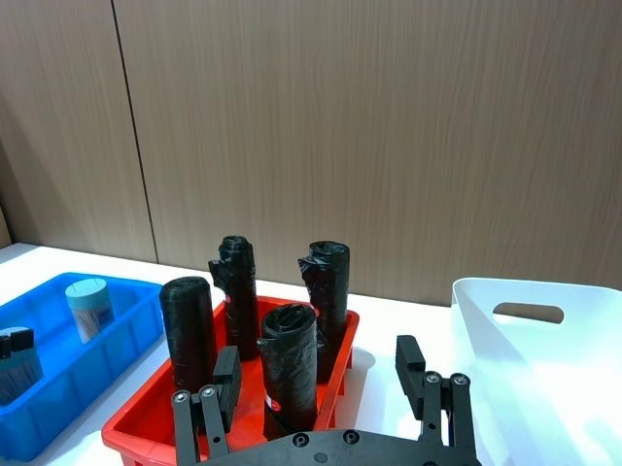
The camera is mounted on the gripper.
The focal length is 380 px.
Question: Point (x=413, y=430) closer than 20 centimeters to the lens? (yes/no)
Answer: no

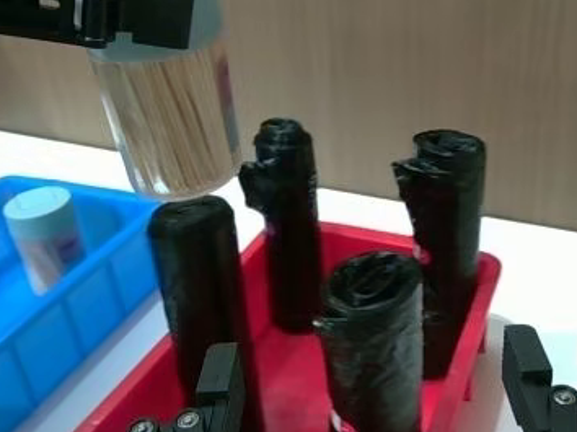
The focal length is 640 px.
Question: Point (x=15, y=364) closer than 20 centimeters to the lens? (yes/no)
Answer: no

